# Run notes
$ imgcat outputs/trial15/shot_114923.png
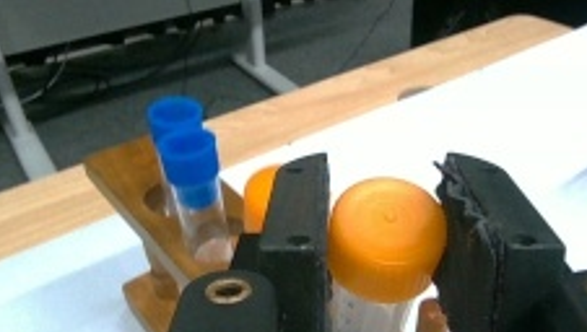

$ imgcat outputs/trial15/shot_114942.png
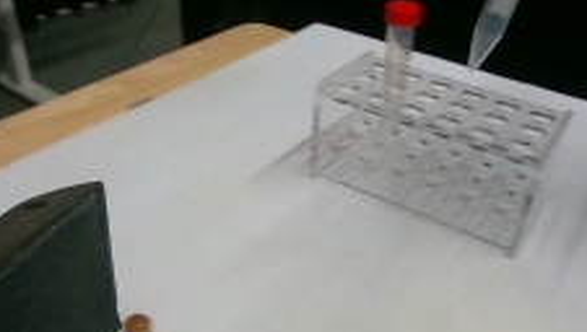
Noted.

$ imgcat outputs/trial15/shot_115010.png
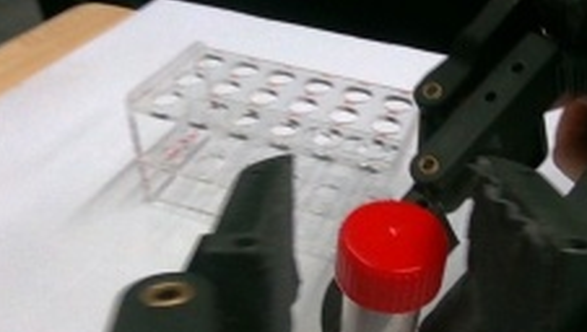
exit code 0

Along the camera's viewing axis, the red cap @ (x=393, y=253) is 103 mm out.
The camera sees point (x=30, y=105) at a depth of 444 mm.
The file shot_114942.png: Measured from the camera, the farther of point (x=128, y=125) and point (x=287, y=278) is point (x=128, y=125).
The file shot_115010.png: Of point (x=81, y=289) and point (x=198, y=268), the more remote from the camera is point (x=81, y=289).
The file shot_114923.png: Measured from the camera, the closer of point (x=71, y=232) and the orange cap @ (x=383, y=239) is the orange cap @ (x=383, y=239).
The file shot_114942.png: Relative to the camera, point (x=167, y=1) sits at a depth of 2641 mm.
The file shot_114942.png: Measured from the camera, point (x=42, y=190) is 392 mm away.
